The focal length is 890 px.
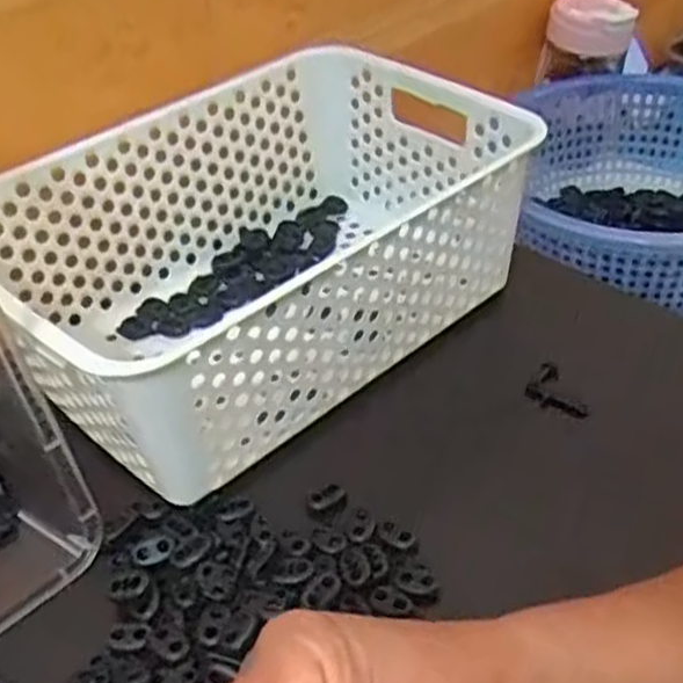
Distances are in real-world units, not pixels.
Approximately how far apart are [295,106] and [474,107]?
0.490 ft

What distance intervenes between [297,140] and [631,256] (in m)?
0.25

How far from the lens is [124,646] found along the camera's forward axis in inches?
15.69

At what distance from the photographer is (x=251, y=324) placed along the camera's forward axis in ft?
1.35

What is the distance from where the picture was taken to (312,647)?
0.26 m

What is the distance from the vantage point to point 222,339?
40.2 cm

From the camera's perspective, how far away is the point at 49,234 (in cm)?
54.6

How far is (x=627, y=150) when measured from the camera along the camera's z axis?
83.0cm

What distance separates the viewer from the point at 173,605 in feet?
1.35

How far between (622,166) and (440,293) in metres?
0.41

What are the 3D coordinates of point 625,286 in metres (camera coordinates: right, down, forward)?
(0.217, -0.042, 0.665)

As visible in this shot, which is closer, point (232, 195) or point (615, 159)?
point (232, 195)

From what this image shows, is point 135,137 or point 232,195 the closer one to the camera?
point 135,137

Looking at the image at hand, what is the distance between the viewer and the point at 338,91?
2.088 feet

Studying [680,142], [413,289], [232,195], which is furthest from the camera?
[680,142]

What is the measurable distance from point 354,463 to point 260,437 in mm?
90

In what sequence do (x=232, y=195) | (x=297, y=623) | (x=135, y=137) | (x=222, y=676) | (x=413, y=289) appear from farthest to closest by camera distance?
1. (x=232, y=195)
2. (x=135, y=137)
3. (x=413, y=289)
4. (x=222, y=676)
5. (x=297, y=623)

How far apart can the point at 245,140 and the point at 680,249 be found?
311 millimetres

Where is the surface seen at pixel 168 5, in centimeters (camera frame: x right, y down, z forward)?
(-10.9, -21.3, 58.0)

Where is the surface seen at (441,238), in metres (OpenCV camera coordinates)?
(0.056, -0.057, 0.492)

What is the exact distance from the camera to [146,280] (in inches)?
23.69

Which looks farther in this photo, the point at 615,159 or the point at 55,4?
the point at 615,159

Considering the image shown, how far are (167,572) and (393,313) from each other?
183 millimetres
